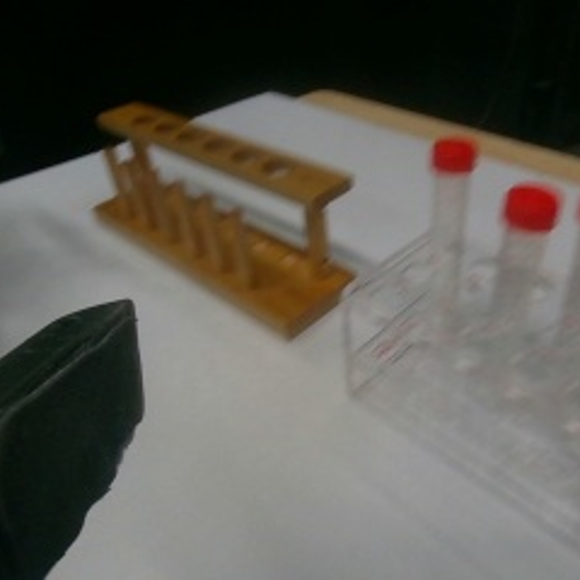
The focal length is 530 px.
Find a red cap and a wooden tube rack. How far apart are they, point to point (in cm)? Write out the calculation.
Red cap: pixel (532, 199), depth ≈ 19.5 cm
Wooden tube rack: pixel (276, 279), depth ≈ 35.3 cm
Offset across the image ≈ 11.8 cm
Depth offset = 35.3 - 19.5 = 15.8 cm
Distance = sqrt(offset across the image^2 + depth offset^2) = sqrt(11.8^2 + 15.8^2) = 19.7 cm
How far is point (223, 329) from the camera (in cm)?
33.8
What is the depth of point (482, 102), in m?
1.532
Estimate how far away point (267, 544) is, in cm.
22.5
